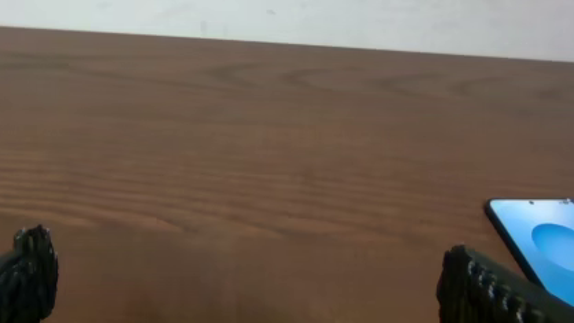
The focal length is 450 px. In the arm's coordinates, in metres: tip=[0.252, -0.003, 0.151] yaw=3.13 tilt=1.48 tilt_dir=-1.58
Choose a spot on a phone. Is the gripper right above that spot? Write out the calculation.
Phone: pixel (569, 259)
Going straight down, the gripper lands: below the image
Gap right in the image ≈ 0.234 m
Gap up in the image ≈ 0.149 m
Image right, in the arm's axes = (cos(yaw), sin(yaw)) = (cos(3.13), sin(3.13)) = (-1.000, 0.012)
Image up, in the arm's axes = (-sin(yaw), cos(yaw)) = (-0.012, -1.000)
Move = gap right · image right + gap up · image up = 0.234 · (-1.000, 0.012) + 0.149 · (-0.012, -1.000) = (-0.236, -0.146) m
New position = tip + move = (0.252, -0.003) + (-0.236, -0.146) = (0.016, -0.149) m
Length of the move = √((-0.236)² + (-0.146)²) = 0.278 m
Lined up (within 0.02 m)? 0.278 ≥ 0.02, so no
